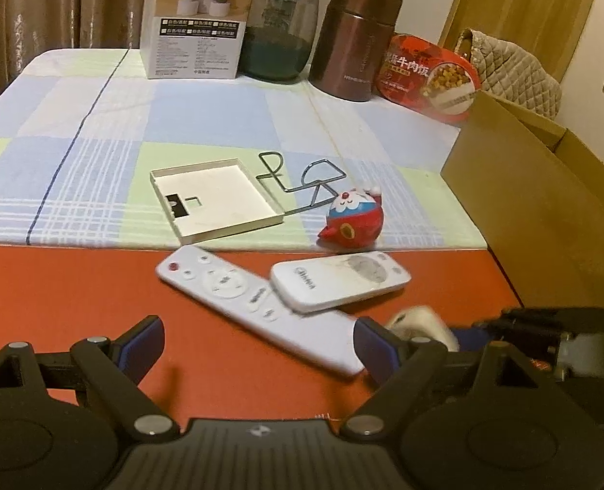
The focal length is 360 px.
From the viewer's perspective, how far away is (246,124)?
40.1 centimetres

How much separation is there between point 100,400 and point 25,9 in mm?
1544

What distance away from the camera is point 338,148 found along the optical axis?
41.8cm

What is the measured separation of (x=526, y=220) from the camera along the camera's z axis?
12.28 inches

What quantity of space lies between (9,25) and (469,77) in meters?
1.54

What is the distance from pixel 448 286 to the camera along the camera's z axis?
1.003 ft

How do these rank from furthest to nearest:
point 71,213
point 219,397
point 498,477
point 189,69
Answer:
point 189,69, point 71,213, point 219,397, point 498,477

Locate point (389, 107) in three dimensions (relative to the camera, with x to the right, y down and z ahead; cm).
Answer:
(15.2, -23.0, 57.3)

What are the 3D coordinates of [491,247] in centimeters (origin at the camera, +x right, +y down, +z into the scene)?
(21.1, 0.4, 36.3)

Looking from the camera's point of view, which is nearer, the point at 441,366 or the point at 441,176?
the point at 441,366

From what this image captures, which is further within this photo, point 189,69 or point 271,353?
point 189,69

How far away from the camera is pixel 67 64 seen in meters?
0.41

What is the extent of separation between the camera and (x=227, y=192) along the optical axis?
0.31m

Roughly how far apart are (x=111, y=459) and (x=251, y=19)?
1.748 feet

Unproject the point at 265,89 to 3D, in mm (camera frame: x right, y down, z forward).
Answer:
(-49, -225, 489)

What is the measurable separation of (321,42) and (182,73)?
22.4 cm

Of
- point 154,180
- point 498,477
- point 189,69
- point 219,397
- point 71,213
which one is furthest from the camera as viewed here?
point 189,69

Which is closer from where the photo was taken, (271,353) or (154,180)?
(271,353)

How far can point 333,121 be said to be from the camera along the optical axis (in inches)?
18.48

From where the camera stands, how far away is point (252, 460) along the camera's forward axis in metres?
0.05

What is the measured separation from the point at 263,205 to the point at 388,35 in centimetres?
38.8

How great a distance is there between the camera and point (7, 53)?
3.084ft

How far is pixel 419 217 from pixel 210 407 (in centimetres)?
27.9
